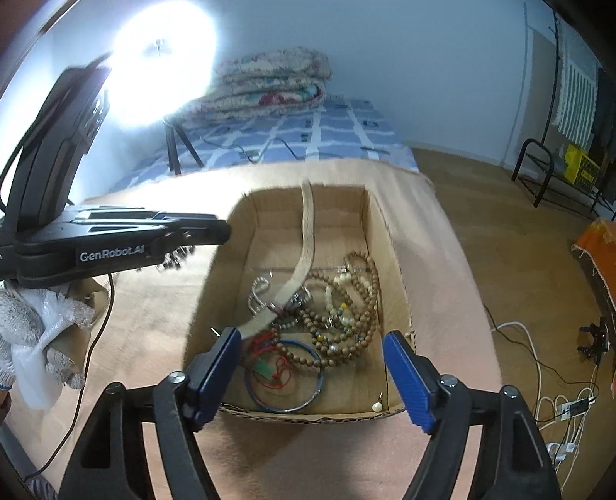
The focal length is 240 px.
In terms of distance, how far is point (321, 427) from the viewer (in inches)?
6.39

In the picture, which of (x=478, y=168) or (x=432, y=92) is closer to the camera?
(x=432, y=92)

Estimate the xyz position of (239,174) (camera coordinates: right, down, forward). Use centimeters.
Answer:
(-14.7, -16.3, 47.8)

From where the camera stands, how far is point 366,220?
30.9cm

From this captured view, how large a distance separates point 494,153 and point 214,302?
206.1 centimetres

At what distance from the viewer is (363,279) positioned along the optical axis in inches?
10.26

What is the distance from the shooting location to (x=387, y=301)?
8.42 inches

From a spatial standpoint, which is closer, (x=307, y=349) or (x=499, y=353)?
(x=307, y=349)

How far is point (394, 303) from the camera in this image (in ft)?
0.647

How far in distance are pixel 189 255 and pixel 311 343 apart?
0.737ft

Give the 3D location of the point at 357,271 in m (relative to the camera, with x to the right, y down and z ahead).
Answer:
(0.058, 0.025, 0.273)

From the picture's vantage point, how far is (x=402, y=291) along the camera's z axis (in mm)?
185

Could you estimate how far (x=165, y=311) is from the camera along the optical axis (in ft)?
0.827

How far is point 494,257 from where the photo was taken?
70.8cm

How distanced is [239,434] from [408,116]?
67.30 inches

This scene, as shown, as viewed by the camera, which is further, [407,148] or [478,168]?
[478,168]

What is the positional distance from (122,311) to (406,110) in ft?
5.522

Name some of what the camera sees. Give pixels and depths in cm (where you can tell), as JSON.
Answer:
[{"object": "blue bangle", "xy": [286, 380]}, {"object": "cardboard box", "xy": [390, 246], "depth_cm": 22.1}, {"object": "cream watch strap", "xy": [309, 246]}, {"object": "tripod", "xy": [172, 148], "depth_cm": 48.9}, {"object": "power strip", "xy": [560, 407]}, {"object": "pearl stud", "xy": [376, 406], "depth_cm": 16.3}]
